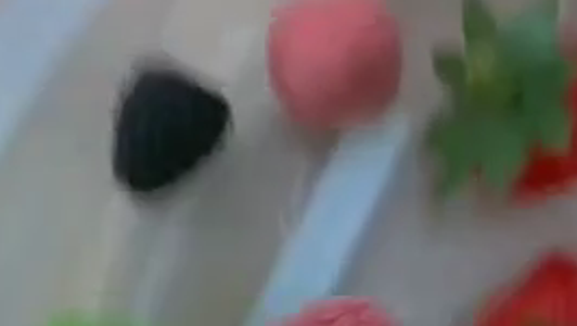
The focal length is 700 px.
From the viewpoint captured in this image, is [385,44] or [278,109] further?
[278,109]

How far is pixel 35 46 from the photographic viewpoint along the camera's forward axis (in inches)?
6.38

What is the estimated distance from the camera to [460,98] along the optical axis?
138 mm

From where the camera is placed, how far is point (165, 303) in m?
0.145

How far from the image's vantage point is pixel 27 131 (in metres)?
0.156

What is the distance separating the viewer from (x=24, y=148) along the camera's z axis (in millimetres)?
155

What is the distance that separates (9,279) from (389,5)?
103mm

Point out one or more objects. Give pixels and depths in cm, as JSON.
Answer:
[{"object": "strawberry", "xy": [539, 103], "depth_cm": 12.6}]

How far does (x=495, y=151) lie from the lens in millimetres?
130

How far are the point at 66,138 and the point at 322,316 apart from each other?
82 mm

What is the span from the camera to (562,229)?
15.0cm

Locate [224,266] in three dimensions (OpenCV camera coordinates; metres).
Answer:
(-0.014, 0.022, 0.147)

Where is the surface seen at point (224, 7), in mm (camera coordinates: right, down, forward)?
(-15, -35, 164)

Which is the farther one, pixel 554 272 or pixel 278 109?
pixel 278 109

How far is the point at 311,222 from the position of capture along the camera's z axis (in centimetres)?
14.9

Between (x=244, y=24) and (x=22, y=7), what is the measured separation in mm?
51

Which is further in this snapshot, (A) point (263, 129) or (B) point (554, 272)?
(A) point (263, 129)

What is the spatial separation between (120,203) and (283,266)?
0.038m
